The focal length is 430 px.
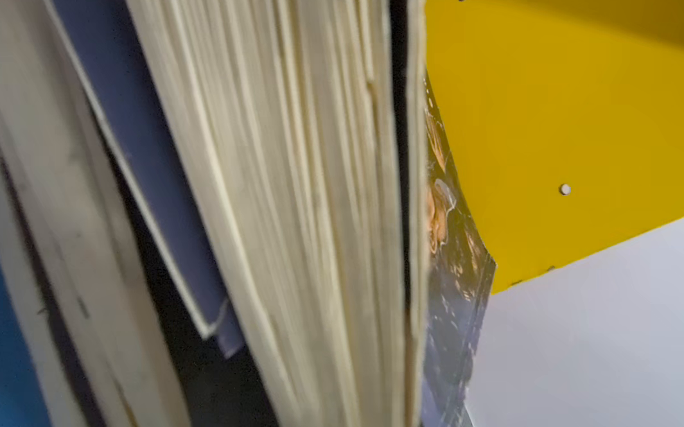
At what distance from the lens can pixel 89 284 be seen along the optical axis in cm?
10.7

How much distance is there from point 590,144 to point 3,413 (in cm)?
26.6

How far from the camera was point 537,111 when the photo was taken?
24.0 centimetres

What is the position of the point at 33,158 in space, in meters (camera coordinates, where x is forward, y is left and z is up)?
(0.108, 0.076, 0.013)

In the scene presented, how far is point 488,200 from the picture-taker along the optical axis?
0.263 meters

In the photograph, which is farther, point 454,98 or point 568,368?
point 568,368

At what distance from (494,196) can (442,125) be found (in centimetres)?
5.3

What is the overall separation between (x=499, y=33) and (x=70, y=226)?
0.235 m

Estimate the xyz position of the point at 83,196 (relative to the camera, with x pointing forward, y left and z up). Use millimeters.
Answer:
(101, 60, 4)

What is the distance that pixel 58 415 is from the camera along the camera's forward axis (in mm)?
130

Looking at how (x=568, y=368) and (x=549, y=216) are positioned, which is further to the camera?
(x=568, y=368)

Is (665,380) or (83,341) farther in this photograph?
(665,380)

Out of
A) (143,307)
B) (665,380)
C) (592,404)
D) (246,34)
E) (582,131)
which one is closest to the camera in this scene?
(246,34)

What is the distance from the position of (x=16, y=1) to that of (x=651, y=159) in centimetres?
25.6

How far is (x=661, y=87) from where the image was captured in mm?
205

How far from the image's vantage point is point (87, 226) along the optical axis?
0.337 feet

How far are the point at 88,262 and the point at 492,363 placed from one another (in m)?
0.589

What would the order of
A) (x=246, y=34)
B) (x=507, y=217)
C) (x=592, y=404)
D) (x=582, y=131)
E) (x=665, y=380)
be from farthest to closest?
(x=592, y=404)
(x=665, y=380)
(x=507, y=217)
(x=582, y=131)
(x=246, y=34)

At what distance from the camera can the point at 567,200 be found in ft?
0.777

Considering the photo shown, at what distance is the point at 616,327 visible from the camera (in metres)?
0.519

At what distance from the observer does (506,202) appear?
0.257 meters

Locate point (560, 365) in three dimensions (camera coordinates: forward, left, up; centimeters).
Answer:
(55.6, -28.0, -18.0)

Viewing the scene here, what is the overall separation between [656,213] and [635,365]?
15.57 inches
